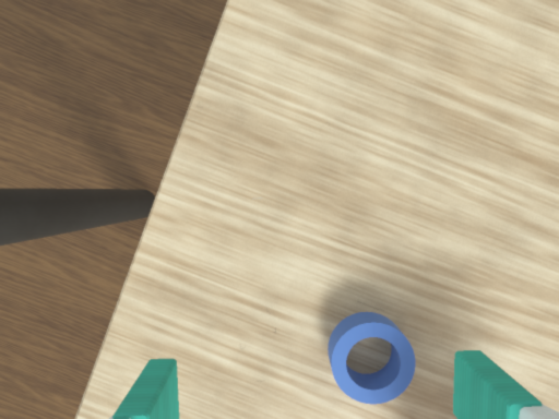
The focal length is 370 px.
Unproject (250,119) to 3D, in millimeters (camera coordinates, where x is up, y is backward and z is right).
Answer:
(56, -229, -18)

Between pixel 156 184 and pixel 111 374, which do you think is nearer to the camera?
pixel 111 374

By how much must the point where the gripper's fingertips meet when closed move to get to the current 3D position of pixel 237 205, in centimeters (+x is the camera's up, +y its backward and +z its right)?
(5.7, -11.9, -3.8)

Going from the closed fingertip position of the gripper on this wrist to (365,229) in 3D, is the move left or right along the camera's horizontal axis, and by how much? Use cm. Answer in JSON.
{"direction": "right", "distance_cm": 4.3}

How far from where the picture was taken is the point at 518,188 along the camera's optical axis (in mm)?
227

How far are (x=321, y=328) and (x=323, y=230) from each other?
6.3 centimetres

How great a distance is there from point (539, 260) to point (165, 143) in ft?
3.472

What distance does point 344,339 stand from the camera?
21.5cm

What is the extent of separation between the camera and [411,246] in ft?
0.757

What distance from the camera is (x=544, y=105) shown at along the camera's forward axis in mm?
224

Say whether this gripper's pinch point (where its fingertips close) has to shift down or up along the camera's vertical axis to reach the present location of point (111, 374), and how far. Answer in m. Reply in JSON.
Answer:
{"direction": "down", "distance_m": 0.054}

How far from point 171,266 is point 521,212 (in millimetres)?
223

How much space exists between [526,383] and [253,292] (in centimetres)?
18.4

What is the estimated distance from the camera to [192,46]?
1.107 meters

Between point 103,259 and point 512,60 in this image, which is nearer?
point 512,60

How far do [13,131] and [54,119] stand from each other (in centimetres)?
13.3

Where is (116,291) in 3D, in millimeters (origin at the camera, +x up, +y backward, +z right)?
(-260, -1152, -514)

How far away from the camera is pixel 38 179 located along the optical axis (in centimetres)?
113.9

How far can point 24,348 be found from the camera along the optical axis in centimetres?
116.8

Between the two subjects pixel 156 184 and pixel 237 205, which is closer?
pixel 237 205

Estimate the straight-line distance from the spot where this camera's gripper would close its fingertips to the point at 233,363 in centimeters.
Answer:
13.9

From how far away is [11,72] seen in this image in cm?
112.4

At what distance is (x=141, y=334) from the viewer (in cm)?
23.8

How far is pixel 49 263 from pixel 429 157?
1250 millimetres

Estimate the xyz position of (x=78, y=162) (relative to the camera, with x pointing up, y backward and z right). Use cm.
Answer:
(14.7, -113.3, -62.4)
